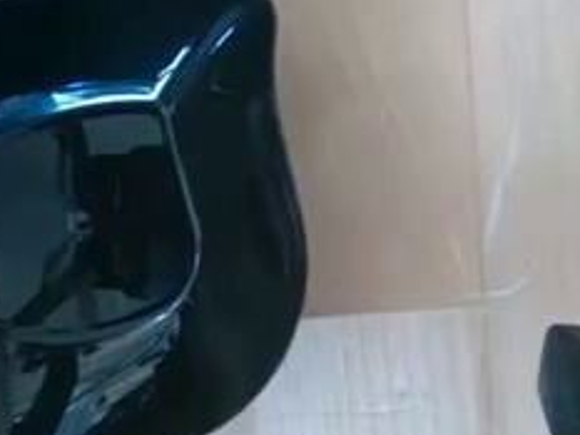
Input: What's the depth to the surface at <95, 68>?
[a] 3 centimetres
[b] 6 centimetres
[c] 13 centimetres
Output: c
Input: the surface at <344, 264> or the surface at <95, 376> nearer to camera
[a] the surface at <95, 376>
[b] the surface at <344, 264>
Output: a
Input: Which is more close to camera, the surface at <464, 205> or the surface at <270, 83>?
[a] the surface at <464, 205>
[b] the surface at <270, 83>
Output: b
Input: Identify the one closer to the camera: the surface at <292, 108> or the surface at <212, 75>.
[a] the surface at <292, 108>
[b] the surface at <212, 75>
Output: b
Input: Tell me how far it is between the surface at <95, 68> and the surface at <344, 264>.
[a] 9 centimetres
[b] 13 centimetres
[c] 18 centimetres
[d] 6 centimetres
Output: d
Input: Distance, the surface at <212, 75> to the surface at <292, 108>?
[a] 5 centimetres
[b] 3 centimetres
Output: b
